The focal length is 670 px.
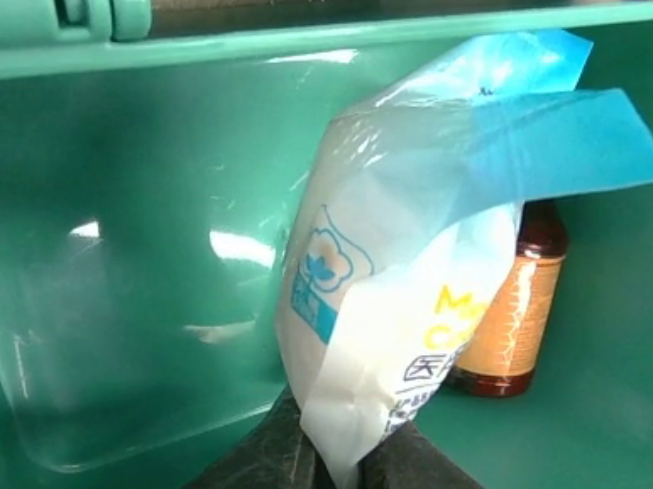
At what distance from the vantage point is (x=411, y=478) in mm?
84

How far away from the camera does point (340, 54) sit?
0.734 ft

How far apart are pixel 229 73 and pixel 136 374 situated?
0.105 meters

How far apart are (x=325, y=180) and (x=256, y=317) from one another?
0.148 meters

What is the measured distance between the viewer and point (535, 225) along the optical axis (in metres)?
0.236

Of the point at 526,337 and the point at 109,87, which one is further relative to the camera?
the point at 526,337

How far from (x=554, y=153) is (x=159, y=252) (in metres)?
0.150

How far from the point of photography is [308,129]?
0.745ft

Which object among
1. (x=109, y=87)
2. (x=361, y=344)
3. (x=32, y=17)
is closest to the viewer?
(x=32, y=17)

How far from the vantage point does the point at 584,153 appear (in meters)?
0.098

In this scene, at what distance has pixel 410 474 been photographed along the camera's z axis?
8.5 cm

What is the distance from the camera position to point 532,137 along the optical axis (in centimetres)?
9.8

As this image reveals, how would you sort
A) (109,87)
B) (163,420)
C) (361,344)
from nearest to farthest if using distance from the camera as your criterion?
(361,344) < (109,87) < (163,420)

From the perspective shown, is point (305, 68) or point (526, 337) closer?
point (305, 68)

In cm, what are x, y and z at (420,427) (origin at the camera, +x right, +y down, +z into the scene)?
(3.5, 6.8, 24.2)

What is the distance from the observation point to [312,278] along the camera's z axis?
0.322ft

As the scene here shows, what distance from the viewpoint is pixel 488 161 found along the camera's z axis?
0.096 metres

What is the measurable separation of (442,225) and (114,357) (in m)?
0.162

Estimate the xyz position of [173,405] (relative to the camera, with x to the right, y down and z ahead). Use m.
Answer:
(-0.055, 0.058, 0.238)

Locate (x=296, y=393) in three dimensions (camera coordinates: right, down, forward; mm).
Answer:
(-4, 23, 100)

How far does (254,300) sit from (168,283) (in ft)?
0.106

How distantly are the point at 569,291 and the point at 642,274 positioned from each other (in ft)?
0.107
